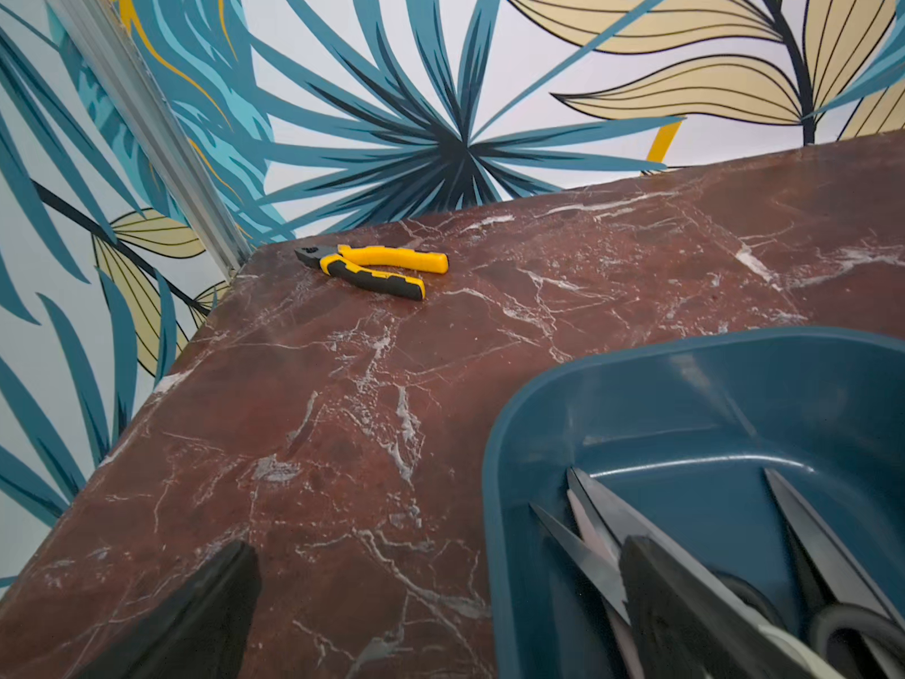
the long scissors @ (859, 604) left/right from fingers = 140 millimeters to the right
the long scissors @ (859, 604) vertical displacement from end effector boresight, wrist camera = 43 millimeters down
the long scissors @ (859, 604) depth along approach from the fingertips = 13 millimeters
